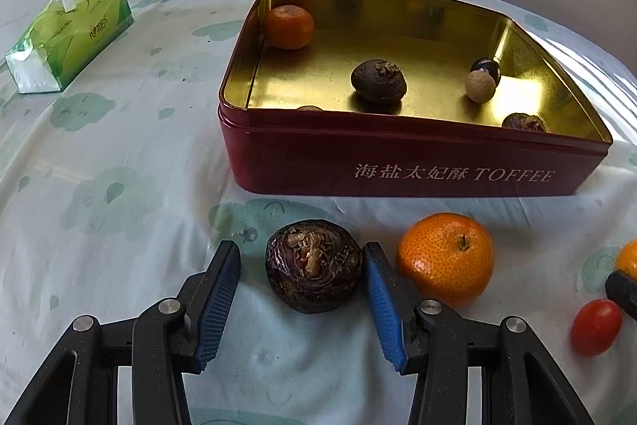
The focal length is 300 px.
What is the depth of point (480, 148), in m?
0.117
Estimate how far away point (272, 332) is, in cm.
10.7
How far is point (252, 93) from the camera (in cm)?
19.6
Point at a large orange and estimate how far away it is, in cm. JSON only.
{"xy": [445, 252], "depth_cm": 9.7}
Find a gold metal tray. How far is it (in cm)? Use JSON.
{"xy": [429, 35], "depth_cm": 24.8}
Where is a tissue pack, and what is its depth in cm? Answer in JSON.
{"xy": [64, 37], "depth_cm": 19.6}
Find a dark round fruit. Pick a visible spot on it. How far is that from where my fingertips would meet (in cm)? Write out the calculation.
Where the fingertips would meet: pixel (298, 248), depth ≈ 13.1 cm
Dark round fruit: pixel (311, 259), depth ≈ 10.4 cm
Forward = object depth − fingertip depth = 10.4 − 13.1 = -2.7 cm
Right of the fingertips ≈ 0.5 cm
Down from the fingertips ≈ -0.3 cm
Straight-line distance = √(forward² + right² + down²) = √((-2.7)² + 0.5² + (-0.3)²) = 2.8 cm
